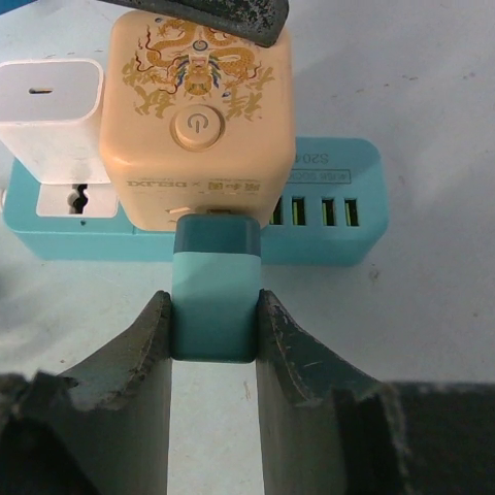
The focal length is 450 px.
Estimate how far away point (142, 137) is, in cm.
12.6
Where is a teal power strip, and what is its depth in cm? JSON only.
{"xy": [324, 231], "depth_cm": 17.7}
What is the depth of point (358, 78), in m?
0.243
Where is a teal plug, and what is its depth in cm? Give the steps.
Pixel: (218, 244)
Edges: (213, 361), (219, 215)
Span in the image = √((219 - 213)² + (361 - 215)²) = 146 px
Real span ≈ 4.3 cm
Distance = focal length × real span / span in the image = 450 × 4.3 / 146 = 13.3 cm
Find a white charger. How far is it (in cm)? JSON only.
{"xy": [41, 93], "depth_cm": 15.0}
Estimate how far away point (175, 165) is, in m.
0.125
